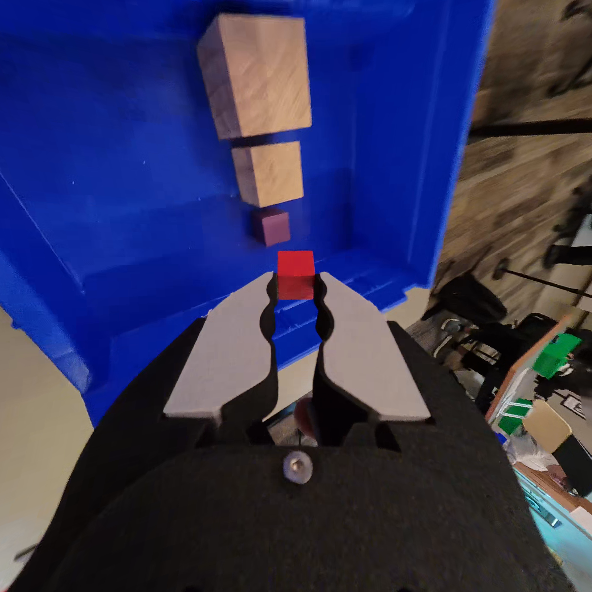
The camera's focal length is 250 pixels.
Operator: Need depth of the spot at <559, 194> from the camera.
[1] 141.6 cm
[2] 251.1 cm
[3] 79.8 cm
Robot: [2] 251.1 cm
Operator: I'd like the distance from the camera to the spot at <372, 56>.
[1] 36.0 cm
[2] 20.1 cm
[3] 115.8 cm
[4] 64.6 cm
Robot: [2] 20.1 cm
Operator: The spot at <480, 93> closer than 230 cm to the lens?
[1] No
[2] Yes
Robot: [2] Yes
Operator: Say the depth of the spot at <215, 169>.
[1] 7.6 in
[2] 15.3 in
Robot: [1] 7.6 in
